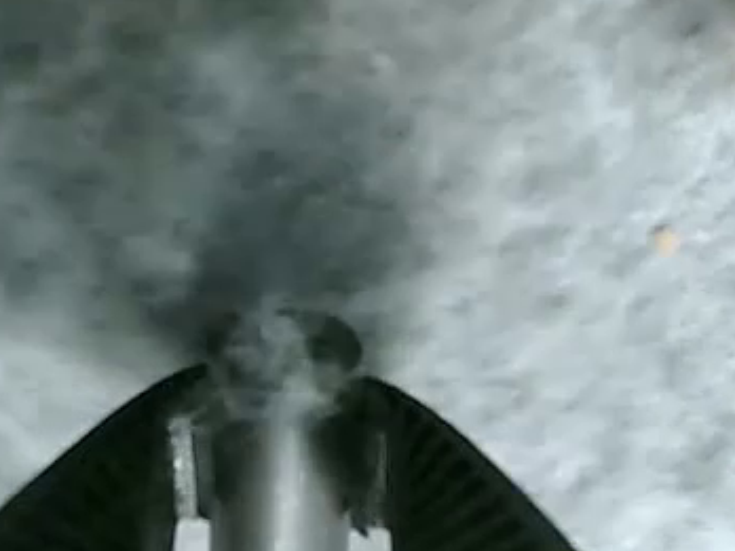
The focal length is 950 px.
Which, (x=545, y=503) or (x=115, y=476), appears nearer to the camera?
(x=115, y=476)

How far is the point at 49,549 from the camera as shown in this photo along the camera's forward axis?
3.60 inches

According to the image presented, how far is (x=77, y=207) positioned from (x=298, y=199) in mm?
27

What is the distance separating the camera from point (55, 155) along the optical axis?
0.113 meters

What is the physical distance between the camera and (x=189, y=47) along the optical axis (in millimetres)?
109

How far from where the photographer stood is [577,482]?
5.31 inches

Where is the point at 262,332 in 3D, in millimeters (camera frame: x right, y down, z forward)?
(-12, 7, 110)

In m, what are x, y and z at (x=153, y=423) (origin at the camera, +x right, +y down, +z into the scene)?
(-0.025, 0.017, 0.110)

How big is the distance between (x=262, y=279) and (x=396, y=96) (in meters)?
0.029

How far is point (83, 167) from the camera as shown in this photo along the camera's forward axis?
11.4cm

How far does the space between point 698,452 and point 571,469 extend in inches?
0.68

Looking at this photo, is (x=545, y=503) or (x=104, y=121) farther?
(x=545, y=503)

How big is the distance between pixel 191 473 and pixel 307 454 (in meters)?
0.014

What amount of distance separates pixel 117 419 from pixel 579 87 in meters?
0.067

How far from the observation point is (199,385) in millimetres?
113

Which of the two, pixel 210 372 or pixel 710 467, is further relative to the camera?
pixel 710 467

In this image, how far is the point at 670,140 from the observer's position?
117 mm

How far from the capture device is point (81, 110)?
0.111 meters

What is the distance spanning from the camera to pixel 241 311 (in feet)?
0.399

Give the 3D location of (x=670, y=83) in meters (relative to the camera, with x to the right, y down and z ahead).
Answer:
(0.036, -0.023, 0.114)

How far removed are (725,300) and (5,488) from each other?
9.9 cm
